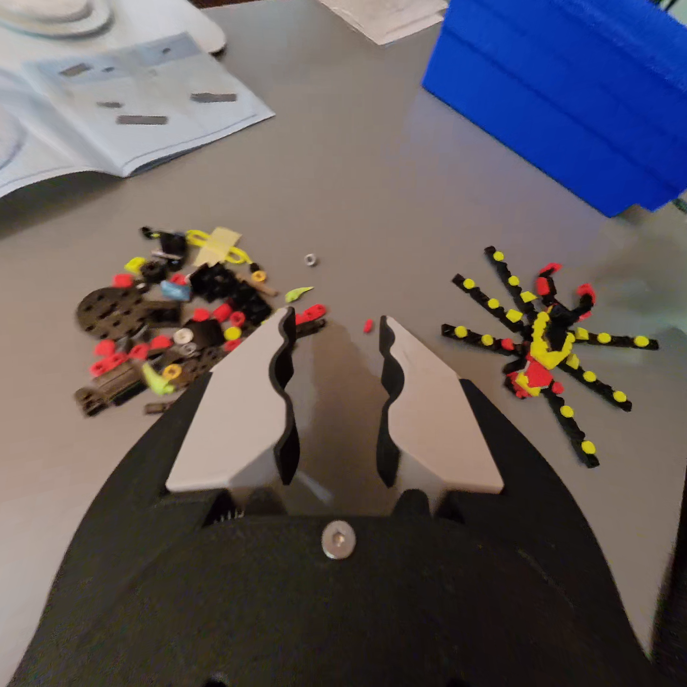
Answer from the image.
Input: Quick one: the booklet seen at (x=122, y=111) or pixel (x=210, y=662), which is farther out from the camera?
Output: booklet seen at (x=122, y=111)
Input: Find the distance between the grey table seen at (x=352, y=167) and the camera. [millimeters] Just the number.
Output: 251
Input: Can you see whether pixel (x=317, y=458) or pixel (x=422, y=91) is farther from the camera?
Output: pixel (x=422, y=91)
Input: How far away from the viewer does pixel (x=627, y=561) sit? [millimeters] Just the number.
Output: 180
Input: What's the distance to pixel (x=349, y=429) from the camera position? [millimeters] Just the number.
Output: 167
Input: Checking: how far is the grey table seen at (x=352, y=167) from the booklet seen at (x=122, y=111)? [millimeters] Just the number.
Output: 171
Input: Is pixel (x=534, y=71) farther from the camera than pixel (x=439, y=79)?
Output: no
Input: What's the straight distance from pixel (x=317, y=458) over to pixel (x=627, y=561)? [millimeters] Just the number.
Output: 206
